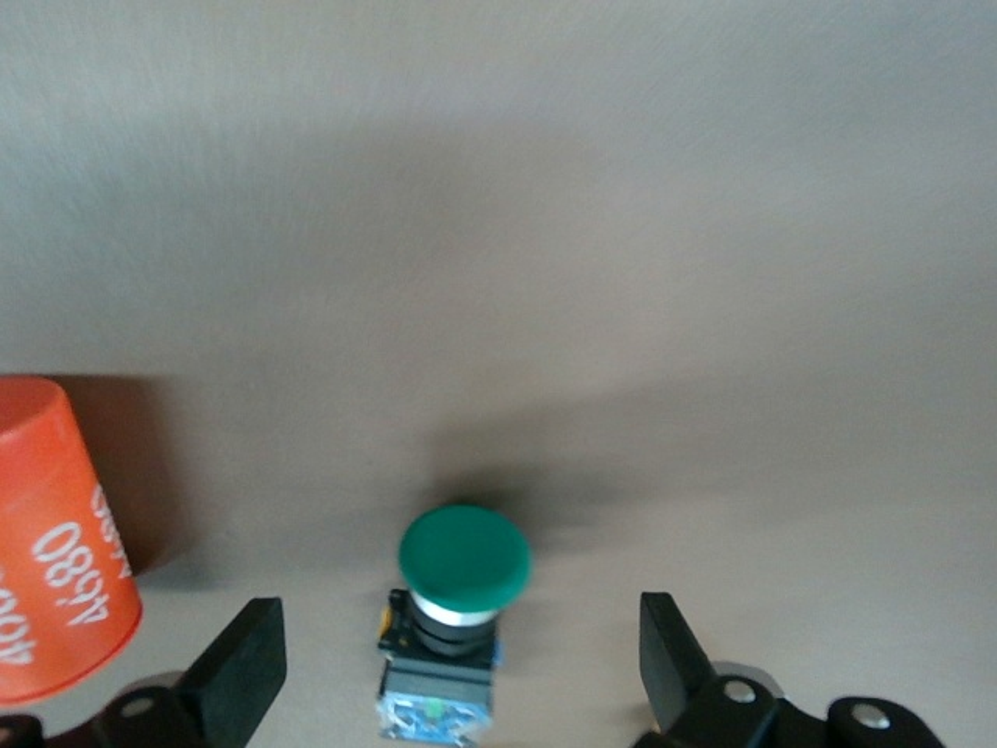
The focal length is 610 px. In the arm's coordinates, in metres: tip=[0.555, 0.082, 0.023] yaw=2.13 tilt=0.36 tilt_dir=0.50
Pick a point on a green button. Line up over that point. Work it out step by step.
Green button: pixel (461, 553)
Going straight down, the gripper lands at: (465, 605)
Gap right in the picture ≈ -0.001 m
Gap up in the picture ≈ 0.006 m
Picture right, in the arm's axes = (cos(yaw), sin(yaw)) = (cos(2.13), sin(2.13)) = (-0.531, 0.848)
Picture up, in the arm's axes = (-sin(yaw), cos(yaw)) = (-0.848, -0.531)
Move = gap right × picture right + gap up × picture up = -0.001 × (-0.531, 0.848) + 0.006 × (-0.848, -0.531) = (-0.005, -0.004) m
Target = tip + move = (0.555, 0.082) + (-0.005, -0.004) = (0.550, 0.078) m
Distance to move = √((-0.005)² + (-0.004)²) = 0.006 m
Lined up before the move (within 0.02 m)? 0.006 < 0.02, so yes
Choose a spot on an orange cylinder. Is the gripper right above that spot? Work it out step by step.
Orange cylinder: pixel (70, 606)
Going straight down, the gripper lands at: (465, 605)
Gap right in the picture ≈ -0.110 m
Gap up in the picture ≈ 0.000 m
Picture right, in the arm's axes = (cos(yaw), sin(yaw)) = (cos(2.13), sin(2.13)) = (-0.531, 0.848)
Picture up, in the arm's axes = (-sin(yaw), cos(yaw)) = (-0.848, -0.531)
Move = gap right × picture right + gap up × picture up = -0.110 × (-0.531, 0.848) + 0.000 × (-0.848, -0.531) = (0.058, -0.093) m
Target = tip + move = (0.555, 0.082) + (0.058, -0.093) = (0.613, -0.011) m
Distance to move = √(0.058² + (-0.093)²) = 0.110 m
Lined up (within 0.02 m)? 0.110 ≥ 0.02, so no
